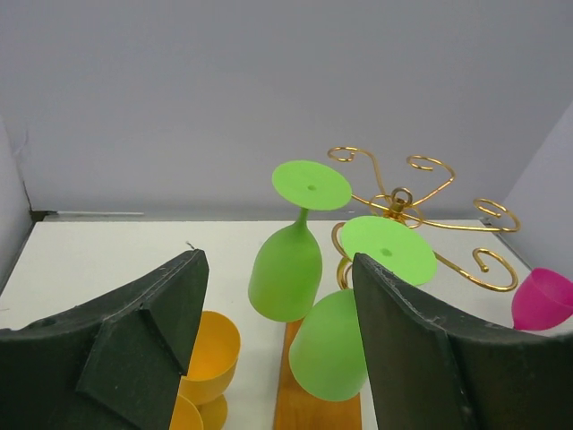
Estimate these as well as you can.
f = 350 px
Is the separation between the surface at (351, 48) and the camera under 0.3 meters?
No.
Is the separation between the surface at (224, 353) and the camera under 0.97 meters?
Yes.
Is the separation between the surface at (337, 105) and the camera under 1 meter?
Yes.
